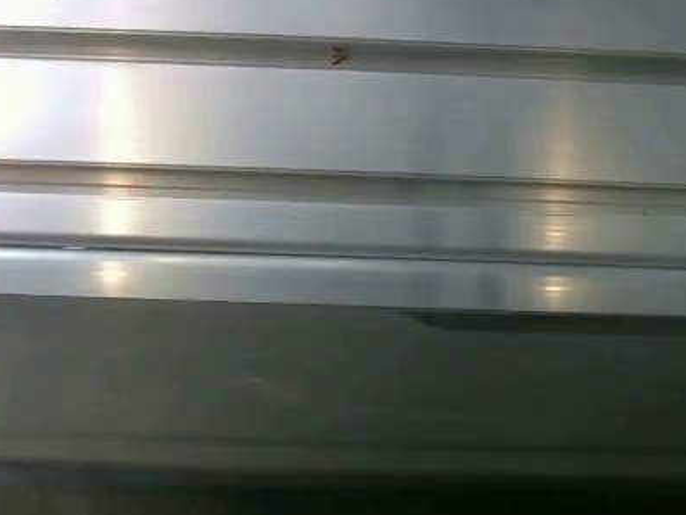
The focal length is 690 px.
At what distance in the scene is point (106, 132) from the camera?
208 mm

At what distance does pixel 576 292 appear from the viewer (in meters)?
0.221

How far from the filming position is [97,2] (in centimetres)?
20.4

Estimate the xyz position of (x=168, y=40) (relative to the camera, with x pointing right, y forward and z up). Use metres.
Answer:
(-0.053, 0.208, 0.066)

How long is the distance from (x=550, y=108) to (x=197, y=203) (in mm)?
113

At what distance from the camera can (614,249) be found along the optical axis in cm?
22.2

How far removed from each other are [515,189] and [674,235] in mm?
54

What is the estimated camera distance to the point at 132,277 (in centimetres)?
21.0

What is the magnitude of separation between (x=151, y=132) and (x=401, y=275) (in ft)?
0.294

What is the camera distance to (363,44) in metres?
0.212

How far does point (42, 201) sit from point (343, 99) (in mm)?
99

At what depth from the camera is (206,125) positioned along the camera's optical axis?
210mm

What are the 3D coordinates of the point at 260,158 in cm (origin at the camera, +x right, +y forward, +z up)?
(-2.6, 21.1, 3.1)

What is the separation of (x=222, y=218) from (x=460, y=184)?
0.248ft

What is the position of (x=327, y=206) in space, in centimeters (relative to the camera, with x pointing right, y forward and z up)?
(-0.5, 21.5, 1.6)

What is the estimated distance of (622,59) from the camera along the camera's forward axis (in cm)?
21.7

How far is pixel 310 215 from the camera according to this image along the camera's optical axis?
215 millimetres

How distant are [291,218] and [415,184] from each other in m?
0.041
